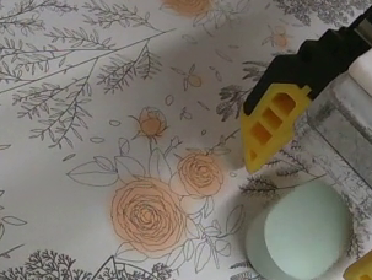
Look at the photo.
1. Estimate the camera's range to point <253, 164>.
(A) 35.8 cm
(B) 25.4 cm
(B)
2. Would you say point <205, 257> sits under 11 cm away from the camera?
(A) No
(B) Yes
(A)
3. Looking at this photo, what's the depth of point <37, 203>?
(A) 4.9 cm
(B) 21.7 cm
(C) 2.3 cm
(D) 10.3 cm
(B)
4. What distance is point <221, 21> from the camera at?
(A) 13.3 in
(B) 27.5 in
(A)
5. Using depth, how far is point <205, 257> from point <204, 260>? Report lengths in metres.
0.002 m
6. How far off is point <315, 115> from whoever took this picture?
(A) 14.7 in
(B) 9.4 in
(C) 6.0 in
(C)
